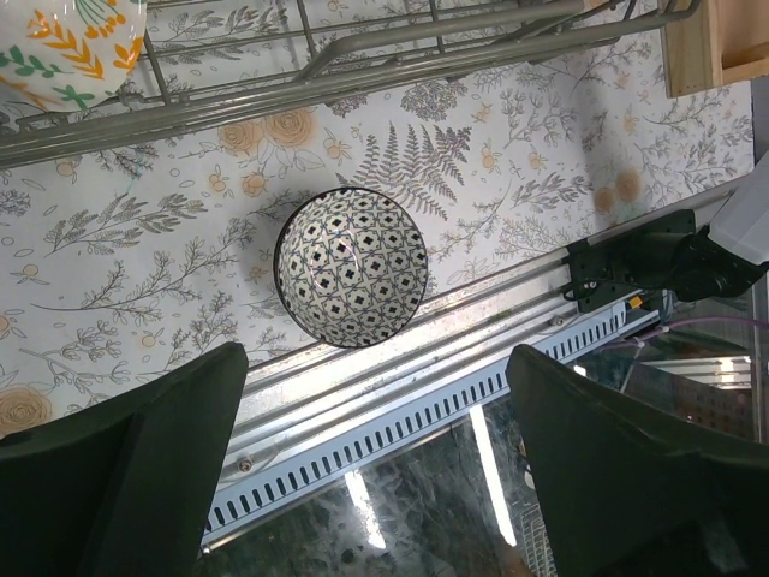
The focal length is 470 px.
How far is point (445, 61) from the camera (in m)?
0.245
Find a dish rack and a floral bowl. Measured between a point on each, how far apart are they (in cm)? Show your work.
Dish rack: pixel (454, 53), depth ≈ 24.6 cm
Floral bowl: pixel (351, 253), depth ≈ 33.0 cm
Difference in the image plane ≈ 11.6 cm
Depth difference = 33.0 - 24.6 = 8.4 cm
Distance = √(difference in the image plane² + depth difference²) = √(11.6² + 8.4²) = 14.3 cm
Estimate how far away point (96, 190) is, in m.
0.325
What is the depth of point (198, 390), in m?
0.113
